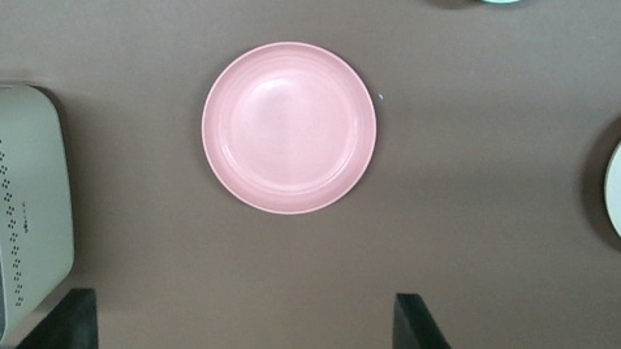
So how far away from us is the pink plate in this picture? The depth at the pink plate is 60.0cm.
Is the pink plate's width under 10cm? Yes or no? No.
